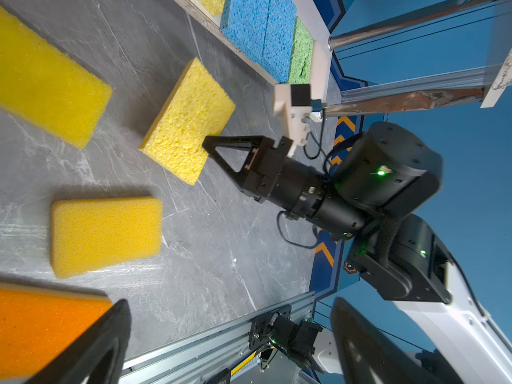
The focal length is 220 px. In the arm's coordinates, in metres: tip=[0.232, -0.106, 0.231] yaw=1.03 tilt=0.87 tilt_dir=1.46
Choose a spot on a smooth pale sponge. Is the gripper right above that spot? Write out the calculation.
Smooth pale sponge: pixel (106, 232)
Spot straight below the gripper: (90, 222)
Gap right in the picture ≈ 0.013 m
Gap up in the picture ≈ -0.014 m
Picture right, in the arm's axes = (cos(yaw), sin(yaw)) = (cos(1.03), sin(1.03)) = (0.515, 0.857)
Picture up, in the arm's axes = (-sin(yaw), cos(yaw)) = (-0.857, 0.515)
Move = gap right · picture right + gap up · picture up = 0.013 · (0.515, 0.857) + (-0.014) · (-0.857, 0.515) = (0.019, 0.004) m
Target = tip + move = (0.232, -0.106) + (0.019, 0.004) = (0.251, -0.102) m
Distance to move = √(0.019² + 0.004²) = 0.019 m
Lined up (within 0.02 m)? 0.019 < 0.02, so yes
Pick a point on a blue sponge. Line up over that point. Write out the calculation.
Blue sponge: pixel (270, 61)
Spot straight below the gripper: (90, 222)
Gap right in the picture ≈ 0.242 m
Gap up in the picture ≈ 0.198 m
Picture right, in the arm's axes = (cos(yaw), sin(yaw)) = (cos(1.03), sin(1.03)) = (0.515, 0.857)
Picture up, in the arm's axes = (-sin(yaw), cos(yaw)) = (-0.857, 0.515)
Move = gap right · picture right + gap up · picture up = 0.242 · (0.515, 0.857) + 0.198 · (-0.857, 0.515) = (-0.045, 0.309) m
Target = tip + move = (0.232, -0.106) + (-0.045, 0.309) = (0.187, 0.203) m
Distance to move = √((-0.045)² + 0.309²) = 0.312 m
Already lined up (within 0.02 m)? 0.312 ≥ 0.02, so no
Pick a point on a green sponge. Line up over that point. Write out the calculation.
Green sponge: pixel (302, 39)
Spot straight below the gripper: (90, 222)
Gap right in the picture ≈ 0.339 m
Gap up in the picture ≈ 0.259 m
Picture right, in the arm's axes = (cos(yaw), sin(yaw)) = (cos(1.03), sin(1.03)) = (0.515, 0.857)
Picture up, in the arm's axes = (-sin(yaw), cos(yaw)) = (-0.857, 0.515)
Move = gap right · picture right + gap up · picture up = 0.339 · (0.515, 0.857) + 0.259 · (-0.857, 0.515) = (-0.047, 0.424) m
Target = tip + move = (0.232, -0.106) + (-0.047, 0.424) = (0.185, 0.318) m
Distance to move = √((-0.047)² + 0.424²) = 0.427 m
Already lined up (within 0.02 m)? 0.427 ≥ 0.02, so no
